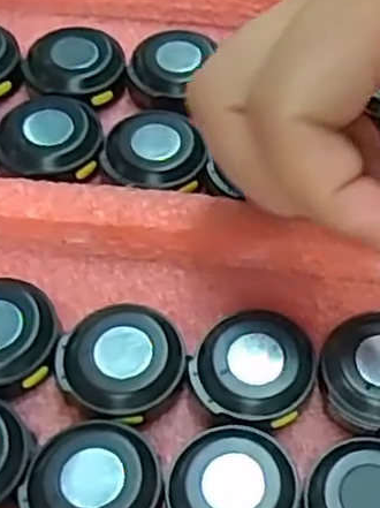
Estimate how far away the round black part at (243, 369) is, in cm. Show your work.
Edges: (187, 369), (316, 369)
Physical span ≈ 3.2 cm
Span in pixels = 316 - 187 = 129 px
Focal length ≈ 790 px
Depth = focal length * physical span / span in pixels = 790 * 3.2 / 129 = 19.6 cm
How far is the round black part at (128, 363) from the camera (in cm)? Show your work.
Edges: (54, 363), (186, 363)
Physical span ≈ 3.2 cm
Span in pixels = 186 - 54 = 132 px
Depth = focal length * physical span / span in pixels = 790 * 3.2 / 132 = 19.2 cm
